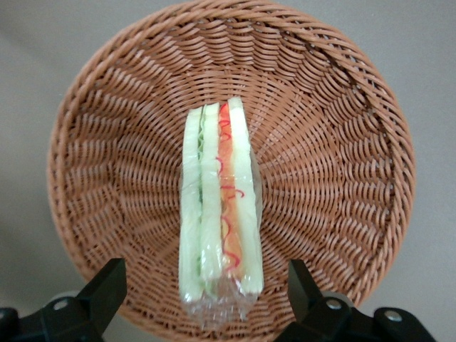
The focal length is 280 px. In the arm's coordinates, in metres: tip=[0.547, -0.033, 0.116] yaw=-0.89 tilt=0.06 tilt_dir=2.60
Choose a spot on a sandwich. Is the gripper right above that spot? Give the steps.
Sandwich: at (219, 199)
Going straight down, the gripper lands at: (209, 263)
Error right in the image ≈ 0.004 m
Error up in the image ≈ 0.032 m
Image right, in the arm's axes = (cos(yaw), sin(yaw)) = (cos(-0.89), sin(-0.89)) = (0.629, -0.777)
Image up, in the arm's axes = (-sin(yaw), cos(yaw)) = (0.777, 0.629)
Move = error right · image right + error up · image up = 0.004 · (0.629, -0.777) + 0.032 · (0.777, 0.629) = (0.027, 0.017) m
Goal = tip + move = (0.547, -0.033) + (0.027, 0.017) = (0.574, -0.016) m
Length of the move = √(0.027² + 0.017²) = 0.032 m
Lined up (within 0.02 m)? 0.032 ≥ 0.02, so no
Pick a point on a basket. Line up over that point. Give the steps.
Basket: at (335, 179)
Going straight down, the gripper lands at: (209, 263)
Error right in the image ≈ 0.105 m
Error up in the image ≈ 0.030 m
Image right, in the arm's axes = (cos(yaw), sin(yaw)) = (cos(-0.89), sin(-0.89)) = (0.629, -0.777)
Image up, in the arm's axes = (-sin(yaw), cos(yaw)) = (0.777, 0.629)
Move = error right · image right + error up · image up = 0.105 · (0.629, -0.777) + 0.030 · (0.777, 0.629) = (0.089, -0.063) m
Goal = tip + move = (0.547, -0.033) + (0.089, -0.063) = (0.636, -0.096) m
Length of the move = √(0.089² + (-0.063)²) = 0.109 m
Lined up before the move (within 0.02 m)? 0.109 ≥ 0.02, so no
